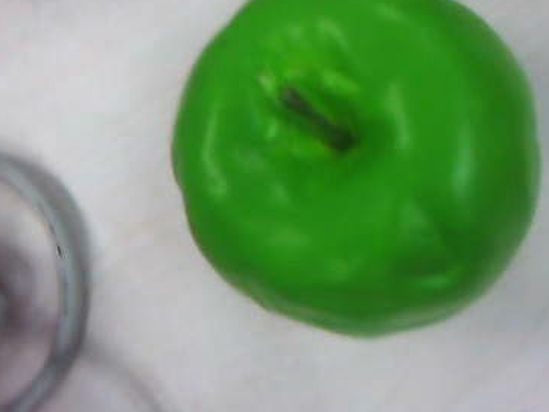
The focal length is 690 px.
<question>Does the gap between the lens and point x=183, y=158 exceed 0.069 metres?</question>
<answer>yes</answer>
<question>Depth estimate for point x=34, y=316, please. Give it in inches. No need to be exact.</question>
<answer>9 inches</answer>
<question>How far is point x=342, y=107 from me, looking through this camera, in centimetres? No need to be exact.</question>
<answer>13 centimetres</answer>
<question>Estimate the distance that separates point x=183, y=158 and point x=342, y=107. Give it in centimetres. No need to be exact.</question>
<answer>3 centimetres</answer>
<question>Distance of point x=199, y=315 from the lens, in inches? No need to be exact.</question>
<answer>8 inches</answer>
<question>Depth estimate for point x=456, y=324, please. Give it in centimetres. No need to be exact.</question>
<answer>19 centimetres</answer>
